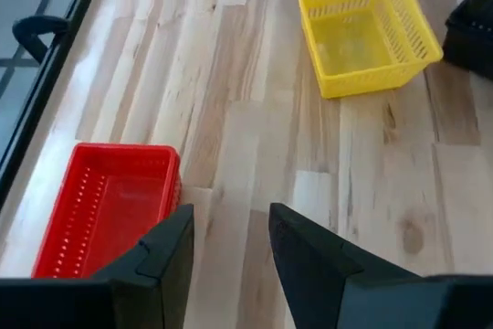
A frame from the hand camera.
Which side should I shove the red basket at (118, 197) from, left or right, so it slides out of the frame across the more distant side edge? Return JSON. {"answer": "left"}
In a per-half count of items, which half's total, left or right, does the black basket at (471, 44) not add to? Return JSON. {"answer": "left"}
